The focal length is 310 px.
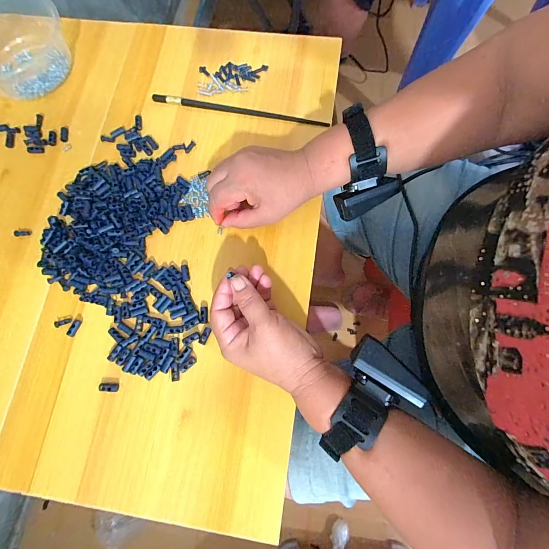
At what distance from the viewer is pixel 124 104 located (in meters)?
0.393

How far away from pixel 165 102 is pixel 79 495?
44.2cm

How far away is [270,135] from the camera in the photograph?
14.89 inches

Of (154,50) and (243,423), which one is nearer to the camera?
(243,423)

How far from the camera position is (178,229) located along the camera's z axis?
0.354 meters

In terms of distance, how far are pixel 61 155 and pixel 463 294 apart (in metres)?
0.465

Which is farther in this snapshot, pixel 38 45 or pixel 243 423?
pixel 38 45

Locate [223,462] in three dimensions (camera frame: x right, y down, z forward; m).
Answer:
(-0.049, 0.180, 0.293)

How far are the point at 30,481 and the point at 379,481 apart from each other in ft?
1.050

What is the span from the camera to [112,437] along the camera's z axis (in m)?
0.302

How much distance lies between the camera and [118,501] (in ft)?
0.928

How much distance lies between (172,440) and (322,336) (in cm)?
53.0

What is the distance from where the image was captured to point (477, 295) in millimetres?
233

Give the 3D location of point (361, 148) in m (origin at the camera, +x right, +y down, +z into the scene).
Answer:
(0.081, -0.118, 0.287)

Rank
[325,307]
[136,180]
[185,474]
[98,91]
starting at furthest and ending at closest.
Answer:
[325,307]
[98,91]
[136,180]
[185,474]

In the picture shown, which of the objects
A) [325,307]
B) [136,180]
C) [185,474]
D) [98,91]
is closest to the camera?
[185,474]

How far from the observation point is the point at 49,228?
348 millimetres

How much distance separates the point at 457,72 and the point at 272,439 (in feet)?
1.188

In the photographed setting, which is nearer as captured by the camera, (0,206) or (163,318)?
(163,318)

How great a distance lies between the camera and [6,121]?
389 mm

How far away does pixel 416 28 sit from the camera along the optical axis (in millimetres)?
981

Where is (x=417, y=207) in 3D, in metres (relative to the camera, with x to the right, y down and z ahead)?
(0.190, -0.090, 0.407)

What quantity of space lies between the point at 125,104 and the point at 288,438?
0.439 metres
